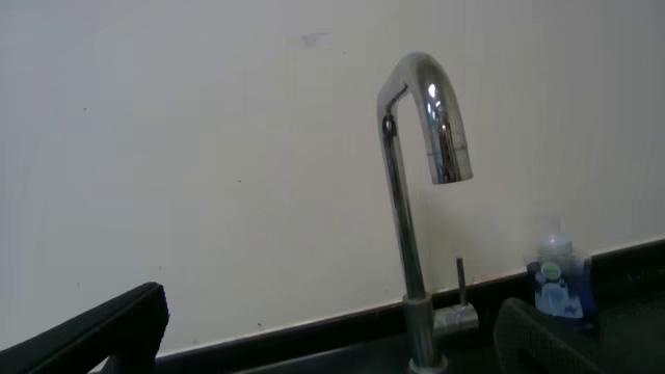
How far into the scene is point (239, 275), counting from the camera? Report lengths in millimeters. Just the number.

453

Nearer to camera: point (543, 204), or point (569, 359)?

point (569, 359)

How far from the camera would you say point (331, 69) is? Report lengths in millimeters. Just the number.

437

Let me know the depth of point (485, 309). Report lengths in millimeters. Just the number.

446

